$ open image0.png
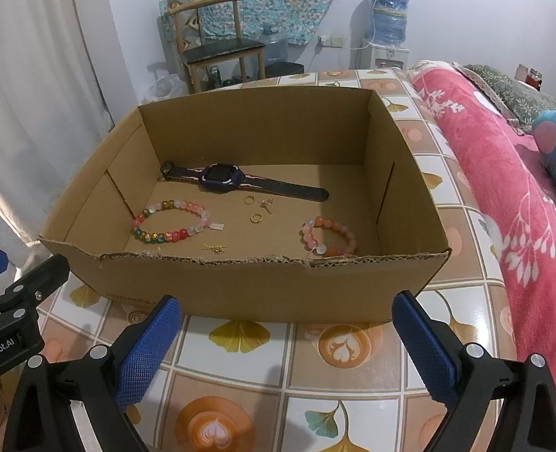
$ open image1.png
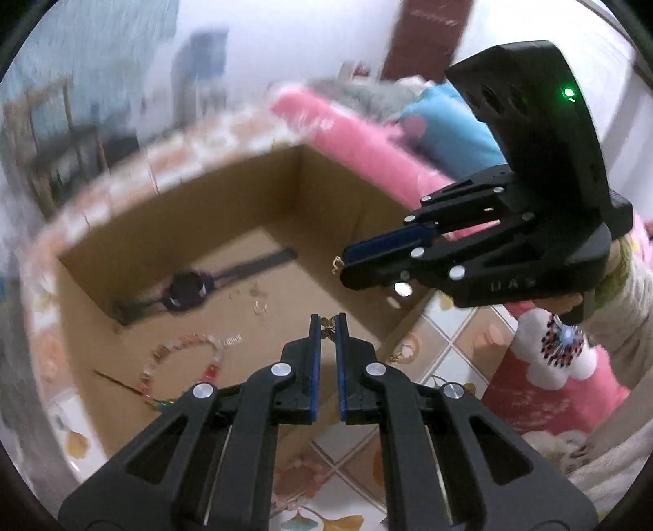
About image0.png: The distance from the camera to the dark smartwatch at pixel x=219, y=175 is 32 centimetres.
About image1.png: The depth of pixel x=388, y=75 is 240 centimetres.
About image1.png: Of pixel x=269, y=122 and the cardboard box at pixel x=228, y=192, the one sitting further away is pixel x=269, y=122.
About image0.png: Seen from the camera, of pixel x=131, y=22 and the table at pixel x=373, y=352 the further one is pixel x=131, y=22.
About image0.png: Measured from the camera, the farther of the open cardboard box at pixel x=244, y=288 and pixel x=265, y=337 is pixel x=265, y=337.
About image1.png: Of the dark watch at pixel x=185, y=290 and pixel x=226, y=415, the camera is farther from the dark watch at pixel x=185, y=290.
